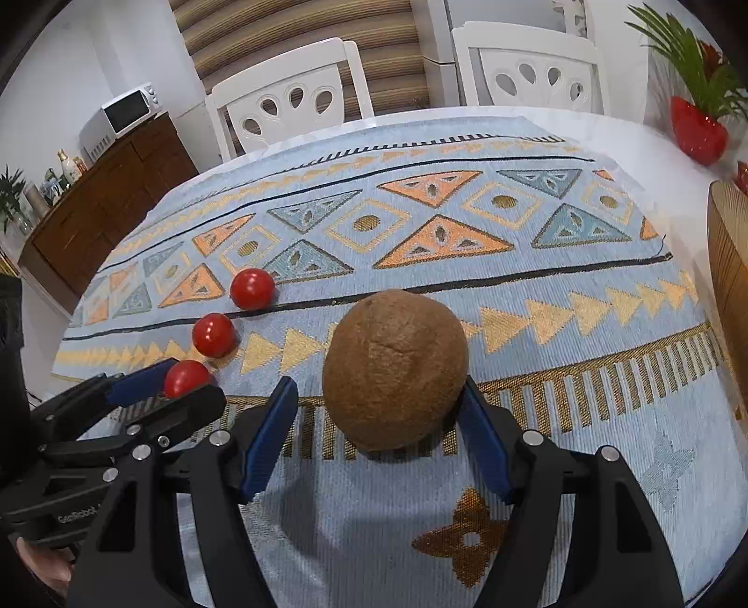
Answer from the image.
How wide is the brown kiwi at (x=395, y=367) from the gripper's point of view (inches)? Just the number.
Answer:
2.0
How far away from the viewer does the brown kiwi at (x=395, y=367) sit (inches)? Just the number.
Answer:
3.5
